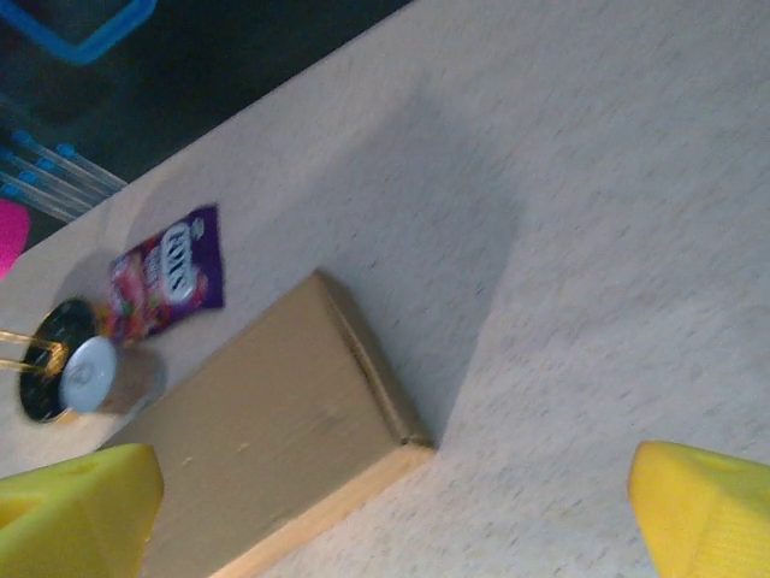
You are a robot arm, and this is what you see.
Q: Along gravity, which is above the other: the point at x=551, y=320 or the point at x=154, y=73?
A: The point at x=154, y=73
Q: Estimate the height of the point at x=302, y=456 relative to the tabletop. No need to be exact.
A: Roughly 5 centimeters
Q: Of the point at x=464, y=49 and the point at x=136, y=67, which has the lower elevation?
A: The point at x=464, y=49
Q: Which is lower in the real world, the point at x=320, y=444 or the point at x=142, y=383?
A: The point at x=142, y=383
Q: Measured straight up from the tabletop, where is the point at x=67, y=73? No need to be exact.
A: Roughly 15 centimeters
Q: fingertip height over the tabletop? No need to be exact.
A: Roughly 25 centimeters
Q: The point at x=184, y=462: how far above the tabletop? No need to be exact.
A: Roughly 5 centimeters
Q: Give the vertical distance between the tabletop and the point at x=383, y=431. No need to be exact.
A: Roughly 5 centimeters
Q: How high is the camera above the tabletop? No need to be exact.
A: Roughly 34 centimeters
